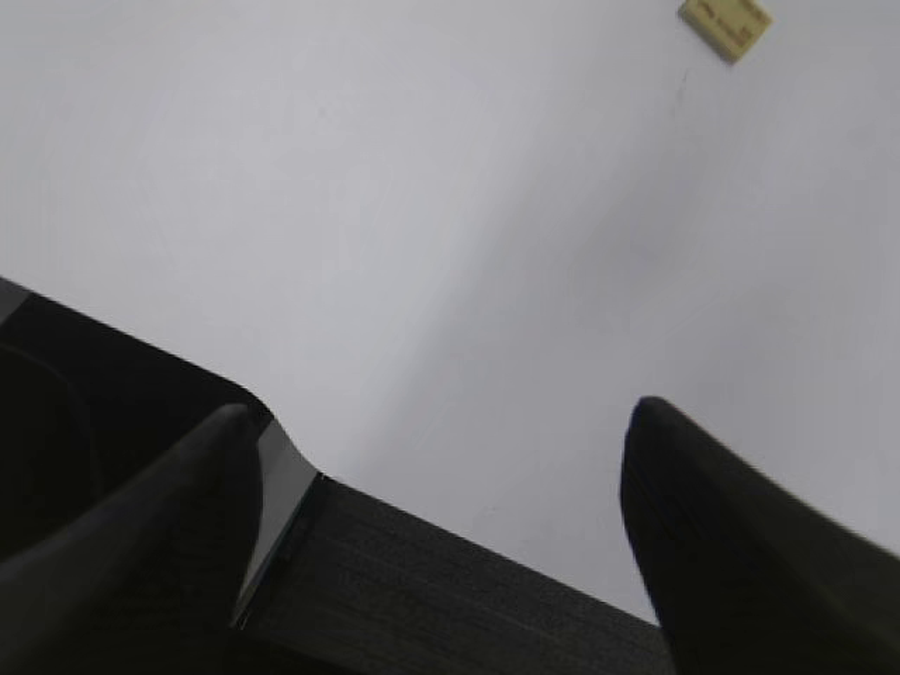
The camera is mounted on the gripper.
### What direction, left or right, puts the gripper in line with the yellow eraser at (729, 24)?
right

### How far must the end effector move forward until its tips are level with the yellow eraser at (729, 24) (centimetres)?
approximately 20.2 cm

